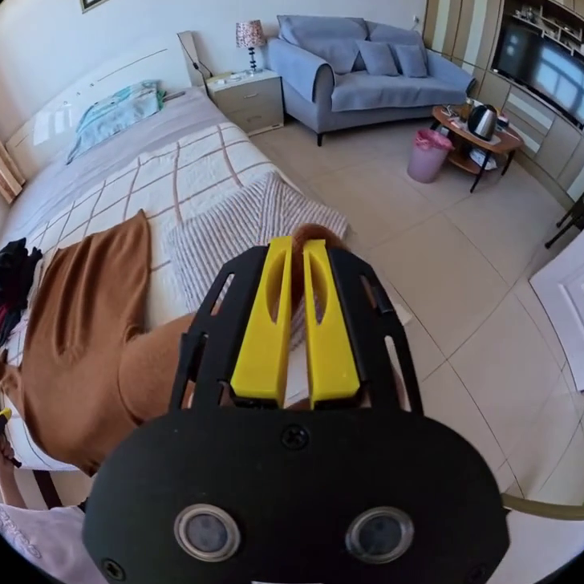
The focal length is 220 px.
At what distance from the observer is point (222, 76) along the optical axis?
4.356 ft

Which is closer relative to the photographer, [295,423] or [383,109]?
[295,423]

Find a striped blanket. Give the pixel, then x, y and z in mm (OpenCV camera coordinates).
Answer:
(237,237), at (-89, -86, 349)

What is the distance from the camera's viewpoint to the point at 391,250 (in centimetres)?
111.9

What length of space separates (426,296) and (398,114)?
173.0 cm

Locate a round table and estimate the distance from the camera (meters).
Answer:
(476, 144), 0.989 meters

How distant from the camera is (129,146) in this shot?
0.834 m

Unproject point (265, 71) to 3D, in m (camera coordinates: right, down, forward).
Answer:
(-0.268, -1.955, 1.389)

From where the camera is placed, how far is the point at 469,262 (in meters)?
1.043

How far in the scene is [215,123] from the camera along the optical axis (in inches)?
31.42

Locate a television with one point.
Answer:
[553,74]

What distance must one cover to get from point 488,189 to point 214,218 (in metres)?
2.098

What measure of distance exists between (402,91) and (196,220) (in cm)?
208.4

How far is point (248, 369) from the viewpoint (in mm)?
67

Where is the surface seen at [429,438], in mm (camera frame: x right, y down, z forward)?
(35, 39, 45)

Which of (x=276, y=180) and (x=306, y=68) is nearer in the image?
(x=276, y=180)

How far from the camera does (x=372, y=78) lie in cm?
129.5

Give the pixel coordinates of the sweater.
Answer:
(83, 325)

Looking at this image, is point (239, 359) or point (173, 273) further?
point (173, 273)

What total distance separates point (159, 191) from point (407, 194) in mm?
1428

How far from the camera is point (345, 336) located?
0.243 ft
